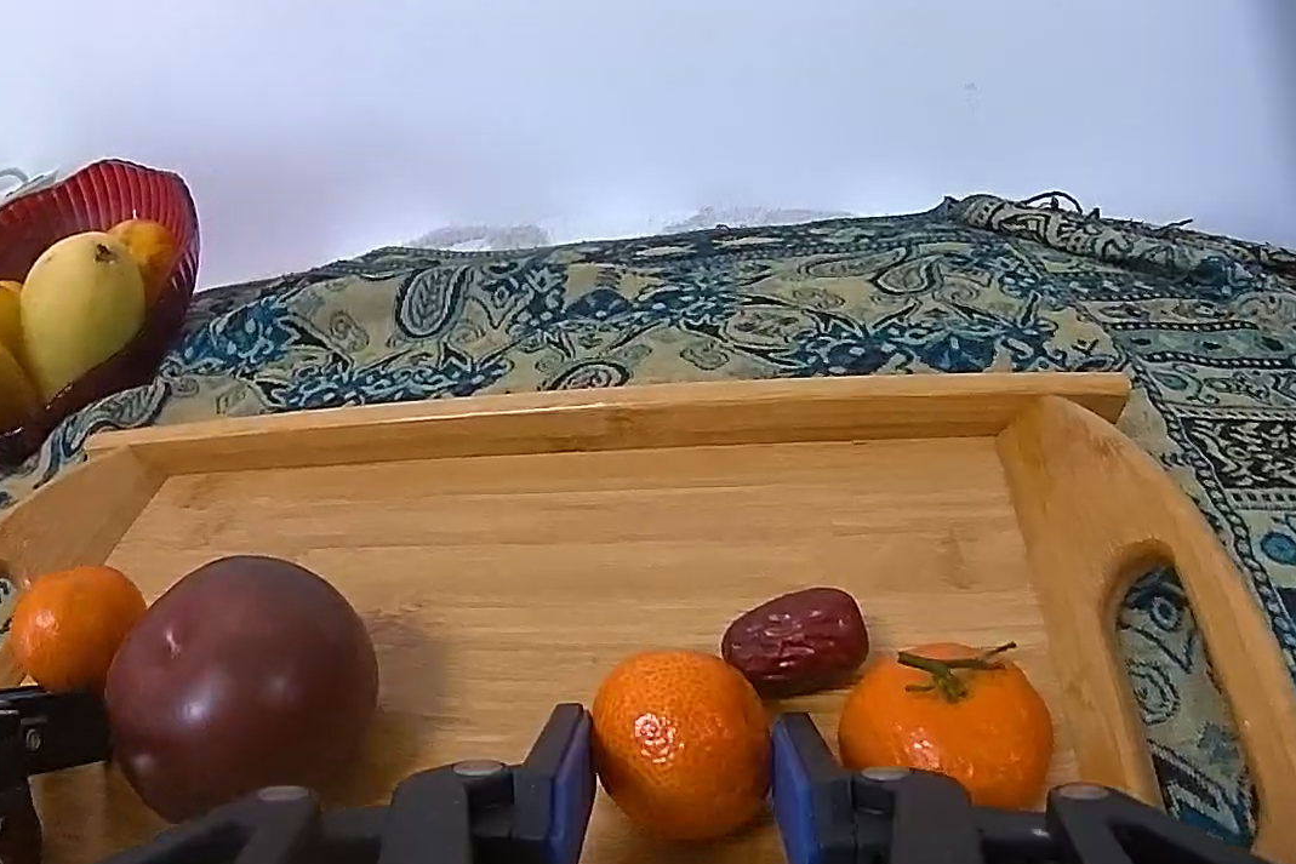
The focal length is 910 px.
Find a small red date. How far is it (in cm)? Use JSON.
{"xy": [799, 644], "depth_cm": 18.6}
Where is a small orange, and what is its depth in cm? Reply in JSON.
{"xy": [678, 725], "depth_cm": 13.5}
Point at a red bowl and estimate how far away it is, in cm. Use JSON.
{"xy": [104, 194], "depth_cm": 47.2}
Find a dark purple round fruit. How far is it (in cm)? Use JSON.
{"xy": [246, 681], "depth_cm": 16.1}
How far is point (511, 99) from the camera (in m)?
0.541
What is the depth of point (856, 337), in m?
0.347
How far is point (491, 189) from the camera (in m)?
0.579
